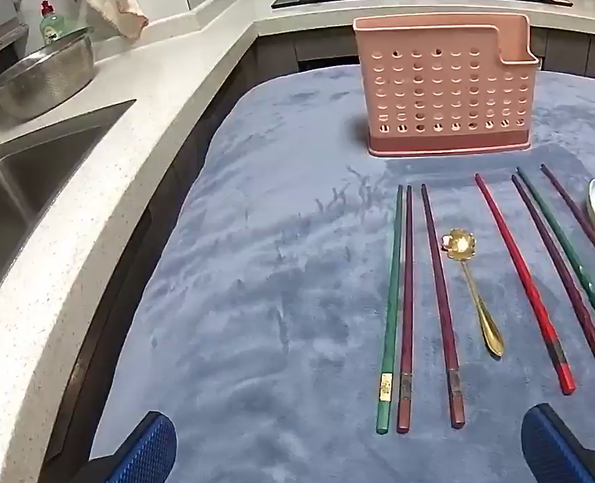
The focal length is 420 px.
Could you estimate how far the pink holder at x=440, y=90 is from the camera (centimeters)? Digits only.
39
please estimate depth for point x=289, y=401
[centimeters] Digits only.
26
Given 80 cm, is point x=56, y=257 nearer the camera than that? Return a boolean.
True
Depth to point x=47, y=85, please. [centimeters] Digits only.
70
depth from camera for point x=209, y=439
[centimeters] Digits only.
25
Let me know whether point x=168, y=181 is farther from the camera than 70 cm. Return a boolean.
False
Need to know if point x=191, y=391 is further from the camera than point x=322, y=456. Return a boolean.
True
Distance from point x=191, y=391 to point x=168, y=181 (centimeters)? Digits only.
30
